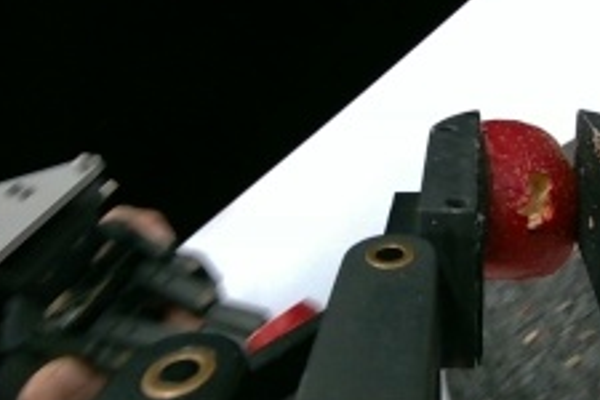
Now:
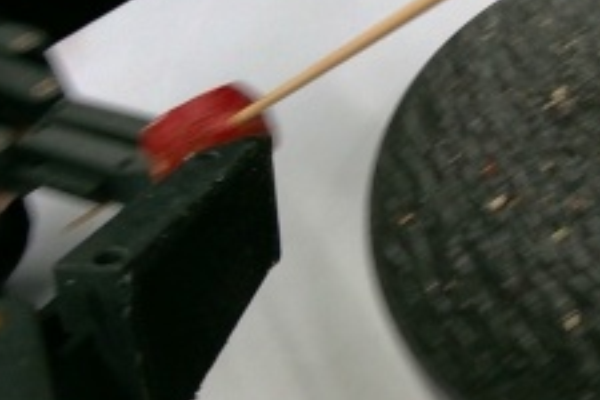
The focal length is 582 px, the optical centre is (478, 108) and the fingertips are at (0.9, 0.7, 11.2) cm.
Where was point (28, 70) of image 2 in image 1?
[196, 285]
